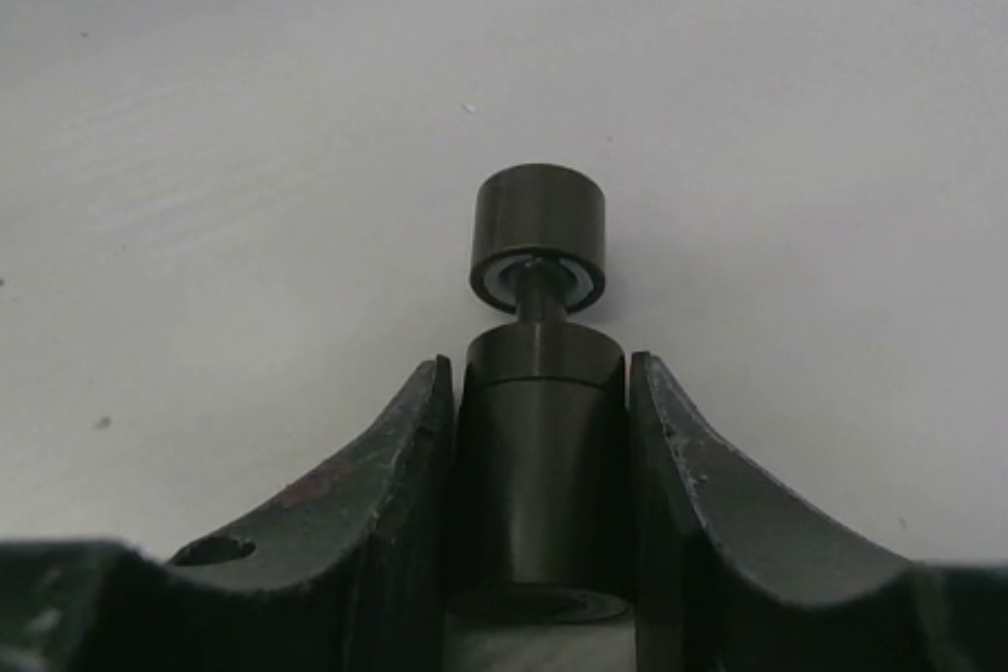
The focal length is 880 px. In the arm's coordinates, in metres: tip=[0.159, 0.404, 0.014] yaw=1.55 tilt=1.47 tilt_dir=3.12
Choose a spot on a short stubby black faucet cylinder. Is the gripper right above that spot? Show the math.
Short stubby black faucet cylinder: at (538, 509)
Going straight down, the gripper lands at: (549, 379)
Offset right in the picture ≈ -0.001 m
Offset up in the picture ≈ -0.039 m
Picture right, in the arm's axes = (cos(yaw), sin(yaw)) = (cos(1.55), sin(1.55)) = (0.021, 1.000)
Picture up, in the arm's axes = (-sin(yaw), cos(yaw)) = (-1.000, 0.021)
Move = offset right × picture right + offset up × picture up = -0.001 × (0.021, 1.000) + (-0.039) × (-1.000, 0.021) = (0.039, -0.002) m
New position = tip + move = (0.159, 0.404) + (0.039, -0.002) = (0.198, 0.402) m
Distance to move = √(0.039² + (-0.002)²) = 0.039 m
Lined up (within 0.02 m)? 0.039 ≥ 0.02, so no
